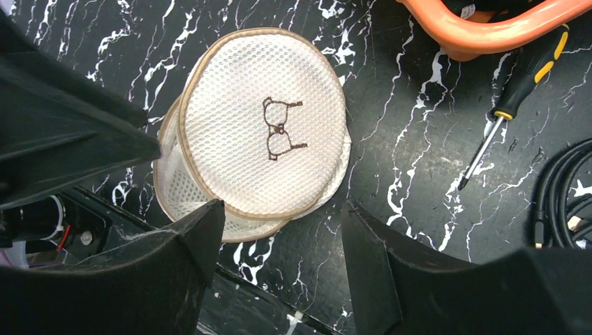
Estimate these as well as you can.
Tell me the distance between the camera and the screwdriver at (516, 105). 10.2 inches.
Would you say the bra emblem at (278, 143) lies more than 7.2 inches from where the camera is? Yes.
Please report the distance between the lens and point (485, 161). 10.9 inches.
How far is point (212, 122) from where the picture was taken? 9.5 inches.
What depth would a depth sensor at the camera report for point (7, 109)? 5.4 inches.
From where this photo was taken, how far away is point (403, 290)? 2.6 inches.
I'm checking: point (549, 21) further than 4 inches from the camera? Yes.
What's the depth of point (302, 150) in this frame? 11.0 inches.
